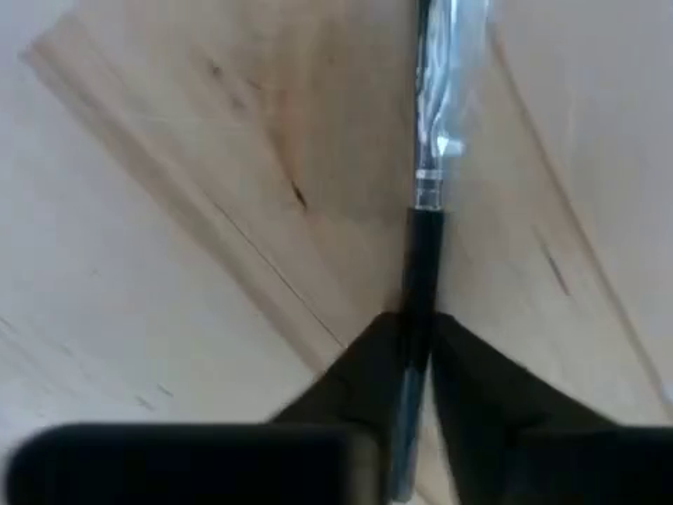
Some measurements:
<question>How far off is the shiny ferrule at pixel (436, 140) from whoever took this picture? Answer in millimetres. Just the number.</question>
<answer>79</answer>
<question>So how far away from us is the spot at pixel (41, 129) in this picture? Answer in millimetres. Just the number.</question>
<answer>83</answer>
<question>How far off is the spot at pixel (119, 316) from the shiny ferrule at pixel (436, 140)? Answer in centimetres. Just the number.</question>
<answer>7.3</answer>
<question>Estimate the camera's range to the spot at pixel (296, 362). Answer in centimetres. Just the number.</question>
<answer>10.1</answer>
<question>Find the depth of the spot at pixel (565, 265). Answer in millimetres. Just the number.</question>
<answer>89</answer>
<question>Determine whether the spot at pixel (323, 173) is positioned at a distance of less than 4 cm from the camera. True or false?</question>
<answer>False</answer>
